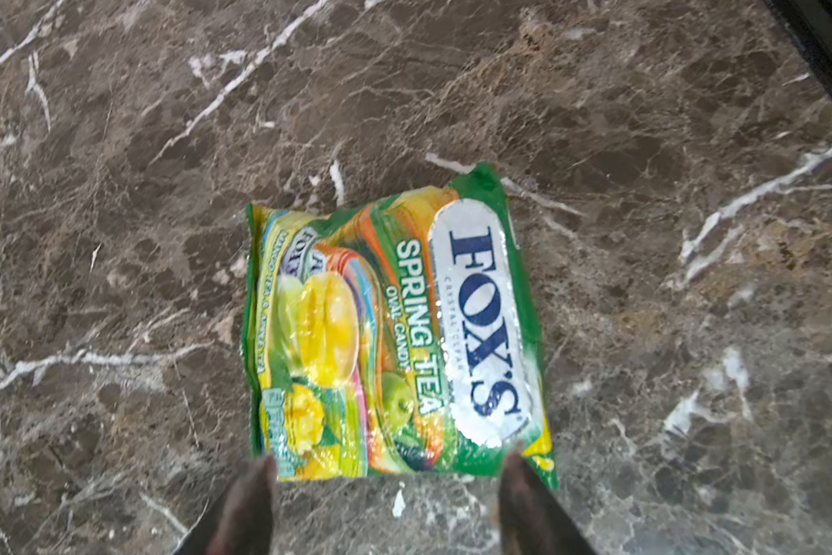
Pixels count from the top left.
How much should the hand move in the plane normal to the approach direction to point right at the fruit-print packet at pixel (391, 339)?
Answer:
0.3 cm to the right and 4.8 cm down
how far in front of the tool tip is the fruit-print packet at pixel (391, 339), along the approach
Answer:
about 10.2 cm
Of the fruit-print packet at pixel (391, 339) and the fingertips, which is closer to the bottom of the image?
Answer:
the fingertips
